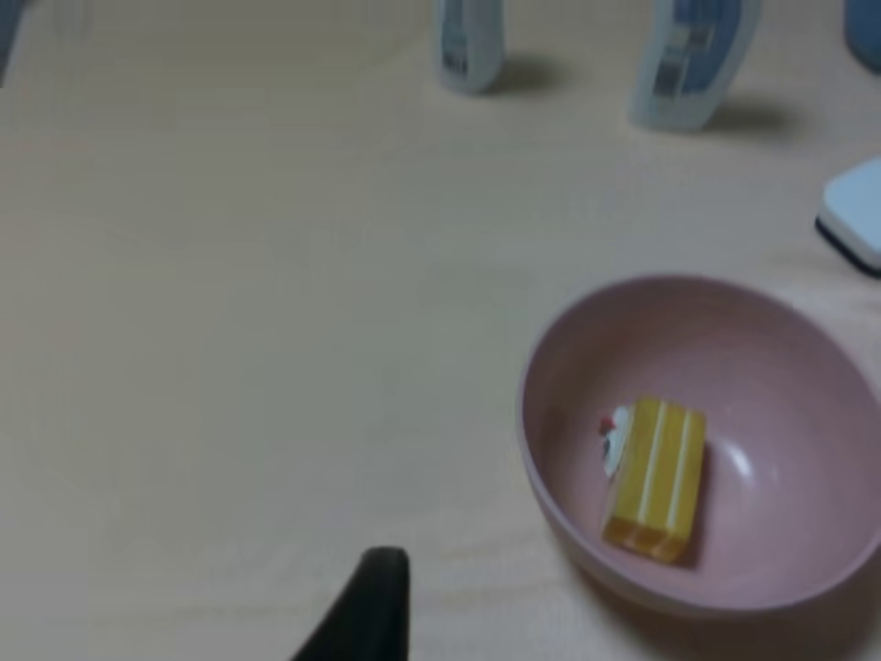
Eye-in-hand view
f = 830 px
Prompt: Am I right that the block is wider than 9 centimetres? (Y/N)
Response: N.

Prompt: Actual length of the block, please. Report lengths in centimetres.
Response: 7.2

